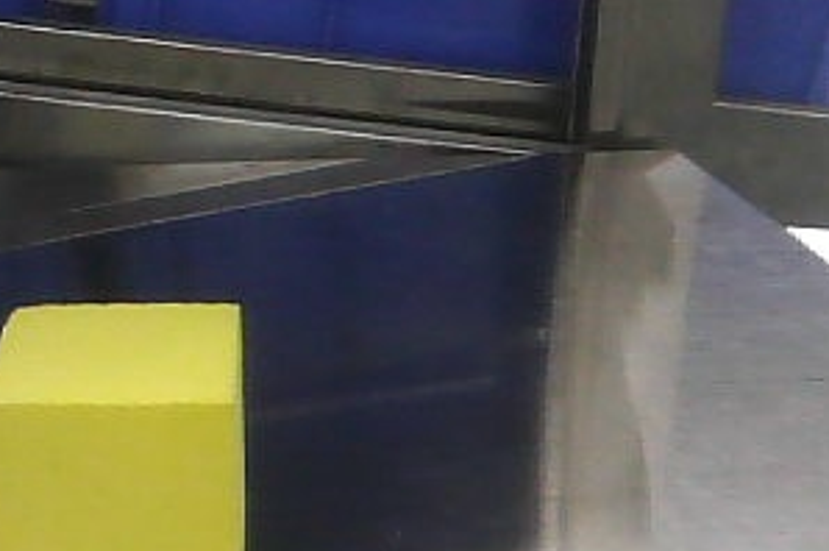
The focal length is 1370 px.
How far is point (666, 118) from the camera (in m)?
0.725
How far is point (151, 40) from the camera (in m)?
0.767
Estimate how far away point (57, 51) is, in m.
0.749
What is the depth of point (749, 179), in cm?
80.0
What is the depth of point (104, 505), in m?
0.314
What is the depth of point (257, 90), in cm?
76.3
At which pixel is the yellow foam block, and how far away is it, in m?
(109, 443), 0.308 m
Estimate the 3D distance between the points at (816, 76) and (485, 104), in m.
0.211
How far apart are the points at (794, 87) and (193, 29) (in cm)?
35.9
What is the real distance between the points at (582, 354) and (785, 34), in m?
0.232
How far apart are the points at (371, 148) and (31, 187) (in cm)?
19.0
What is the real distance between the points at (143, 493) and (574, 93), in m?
0.532
